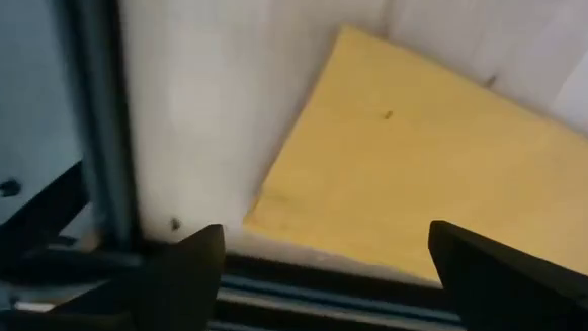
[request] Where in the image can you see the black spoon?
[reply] not found
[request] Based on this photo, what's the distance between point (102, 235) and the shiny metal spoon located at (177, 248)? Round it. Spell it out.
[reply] shiny metal spoon not visible
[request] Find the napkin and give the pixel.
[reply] (433, 182)
